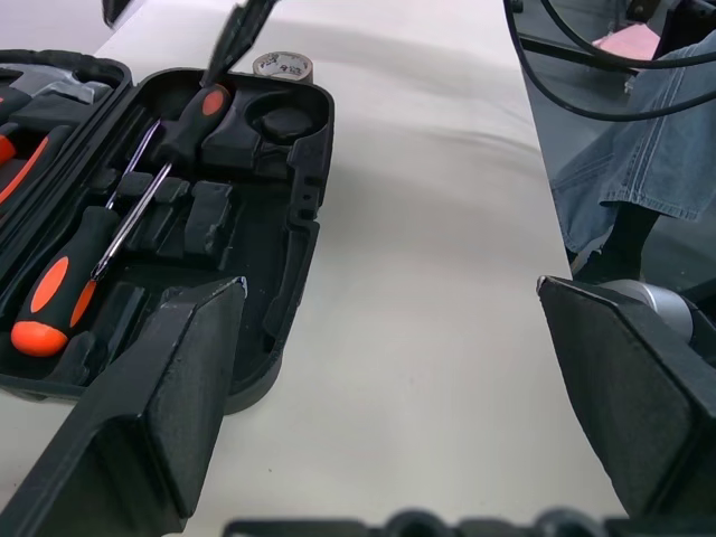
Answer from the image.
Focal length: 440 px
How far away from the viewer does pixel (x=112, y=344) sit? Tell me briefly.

Depth: 0.19 m.

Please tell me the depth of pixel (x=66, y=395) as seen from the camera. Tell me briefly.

Looks like 0.17 m.

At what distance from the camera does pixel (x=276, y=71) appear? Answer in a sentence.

I'd say 0.34 m.

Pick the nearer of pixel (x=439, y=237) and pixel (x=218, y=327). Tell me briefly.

Pixel (x=218, y=327).

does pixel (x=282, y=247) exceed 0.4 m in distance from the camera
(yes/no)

No.

